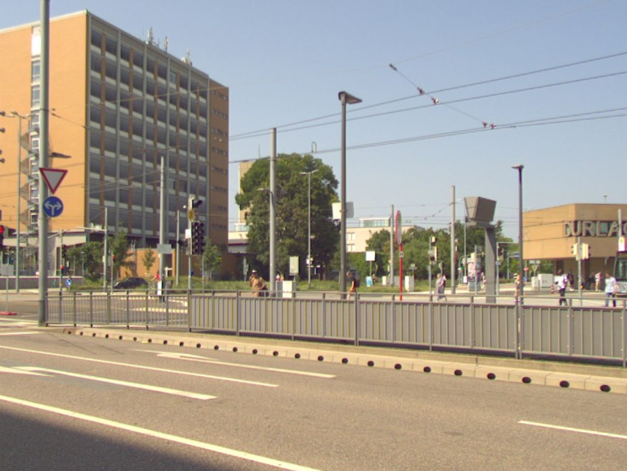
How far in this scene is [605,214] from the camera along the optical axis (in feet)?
201

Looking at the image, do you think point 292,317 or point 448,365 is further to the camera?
point 292,317

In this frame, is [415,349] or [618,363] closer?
[618,363]

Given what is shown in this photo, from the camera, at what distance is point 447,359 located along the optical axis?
10.9m

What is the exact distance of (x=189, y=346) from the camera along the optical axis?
13468mm

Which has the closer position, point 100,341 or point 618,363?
point 618,363

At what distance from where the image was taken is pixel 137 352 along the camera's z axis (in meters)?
12.1

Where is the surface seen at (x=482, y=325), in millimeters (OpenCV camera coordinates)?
(2661, 1405, 10782)

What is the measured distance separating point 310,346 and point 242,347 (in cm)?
139

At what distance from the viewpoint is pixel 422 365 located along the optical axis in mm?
10654

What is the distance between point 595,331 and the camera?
989cm

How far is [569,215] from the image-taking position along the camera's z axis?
202 ft

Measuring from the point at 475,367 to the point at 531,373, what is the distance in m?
0.93

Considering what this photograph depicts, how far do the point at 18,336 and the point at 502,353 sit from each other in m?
10.8

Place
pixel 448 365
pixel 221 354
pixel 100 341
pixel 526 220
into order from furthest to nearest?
pixel 526 220 → pixel 100 341 → pixel 221 354 → pixel 448 365

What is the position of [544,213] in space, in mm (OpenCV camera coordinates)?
(21711, -1950, 65159)

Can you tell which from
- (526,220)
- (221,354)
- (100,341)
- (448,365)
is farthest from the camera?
(526,220)

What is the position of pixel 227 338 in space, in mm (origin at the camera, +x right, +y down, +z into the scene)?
(-1813, 2108, 13526)

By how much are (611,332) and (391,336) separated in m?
3.45

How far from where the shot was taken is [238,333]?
44.7ft

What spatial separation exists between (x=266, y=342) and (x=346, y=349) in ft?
6.14

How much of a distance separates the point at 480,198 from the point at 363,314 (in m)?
9.63

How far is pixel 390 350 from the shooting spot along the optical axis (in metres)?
11.5
